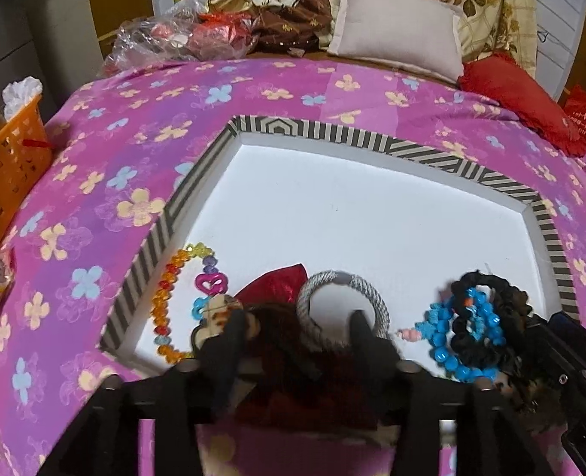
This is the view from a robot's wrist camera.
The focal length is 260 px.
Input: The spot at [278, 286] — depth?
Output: 15.8 cm
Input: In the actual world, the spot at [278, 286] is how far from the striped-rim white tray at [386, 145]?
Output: 16.0 cm
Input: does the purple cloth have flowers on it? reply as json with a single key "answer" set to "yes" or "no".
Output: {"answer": "yes"}
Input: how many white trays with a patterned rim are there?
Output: there is one white tray with a patterned rim.
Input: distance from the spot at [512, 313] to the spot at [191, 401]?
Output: 19.7 cm
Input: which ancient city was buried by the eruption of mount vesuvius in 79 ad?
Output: pompeii
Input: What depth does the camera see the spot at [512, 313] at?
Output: 13.2 cm
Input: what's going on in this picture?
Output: a dark gripper is over a white tray holding colourful beads, a silvery ring-shaped band and other small accessories, on a purple floral surface.
